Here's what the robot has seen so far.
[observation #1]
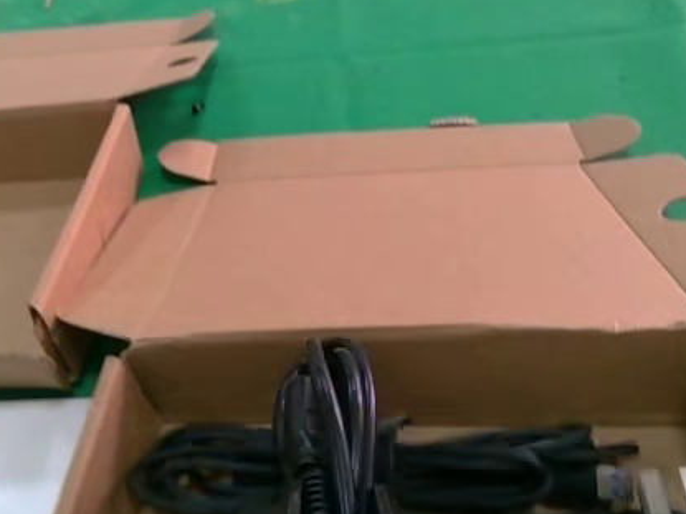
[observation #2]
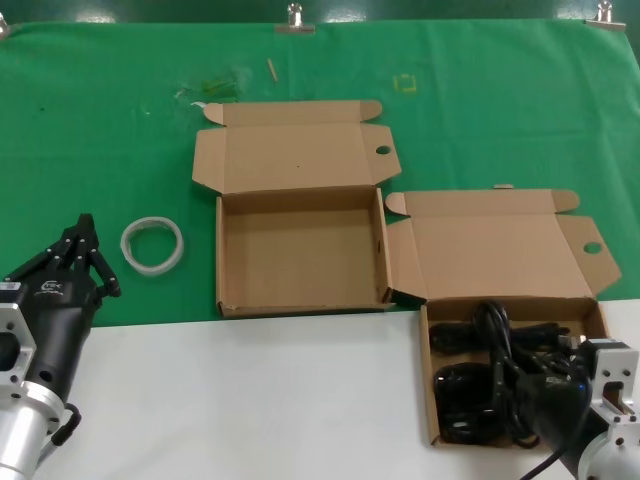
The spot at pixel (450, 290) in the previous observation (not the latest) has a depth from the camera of 30.2cm.
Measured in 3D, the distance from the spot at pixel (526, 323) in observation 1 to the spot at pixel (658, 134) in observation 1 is 23.2cm.
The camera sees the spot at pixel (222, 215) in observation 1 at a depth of 37.7cm.
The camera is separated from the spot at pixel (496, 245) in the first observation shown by 33.4cm.
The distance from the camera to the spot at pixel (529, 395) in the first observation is 28.5cm.
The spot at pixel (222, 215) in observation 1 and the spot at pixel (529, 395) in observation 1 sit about 19.6cm from each other.
